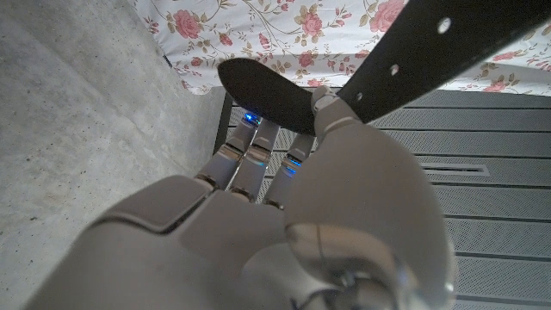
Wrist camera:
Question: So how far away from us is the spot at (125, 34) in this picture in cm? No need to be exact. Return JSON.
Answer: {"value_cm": 69}

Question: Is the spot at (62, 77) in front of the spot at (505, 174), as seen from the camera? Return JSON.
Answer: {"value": true}

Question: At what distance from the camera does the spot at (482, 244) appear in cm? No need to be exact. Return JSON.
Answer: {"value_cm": 114}

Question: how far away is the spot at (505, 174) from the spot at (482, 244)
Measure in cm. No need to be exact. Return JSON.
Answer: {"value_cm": 51}

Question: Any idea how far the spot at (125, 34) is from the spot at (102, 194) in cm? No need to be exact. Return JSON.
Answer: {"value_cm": 53}

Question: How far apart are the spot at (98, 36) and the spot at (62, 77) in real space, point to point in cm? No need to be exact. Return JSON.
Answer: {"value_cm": 18}

